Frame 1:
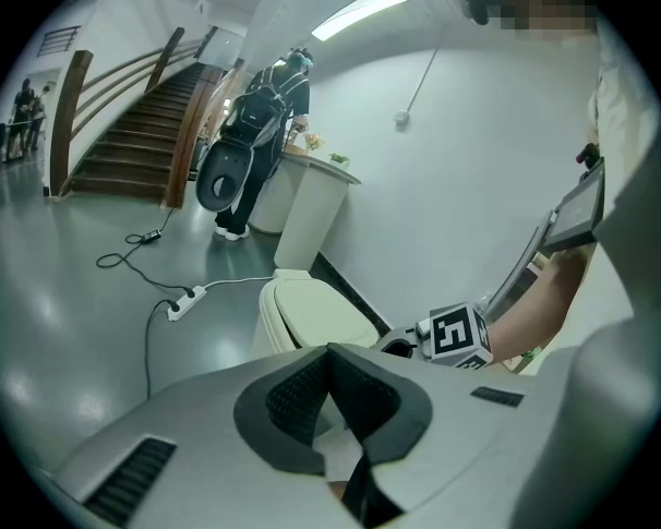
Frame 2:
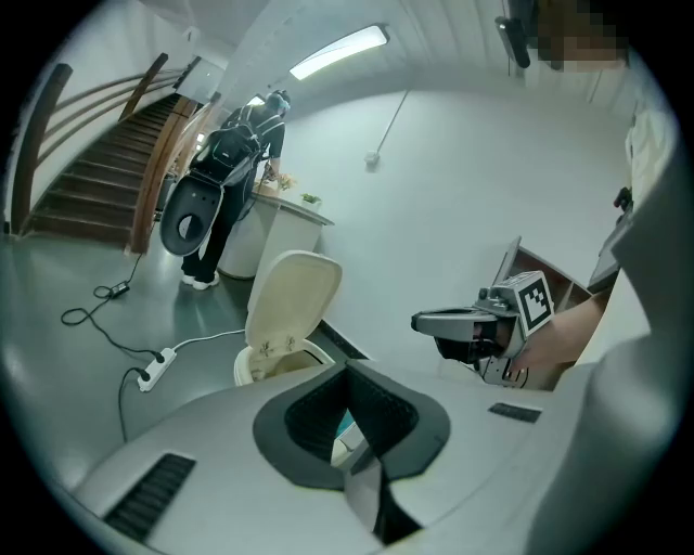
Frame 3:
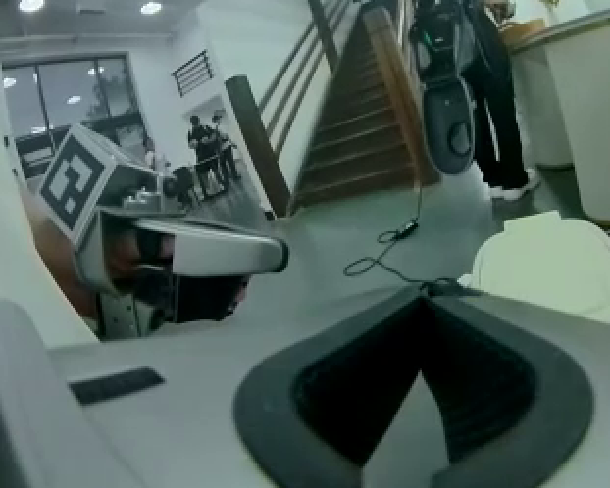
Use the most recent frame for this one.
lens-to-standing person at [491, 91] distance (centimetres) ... 104.9
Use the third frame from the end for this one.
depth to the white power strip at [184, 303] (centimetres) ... 58.5
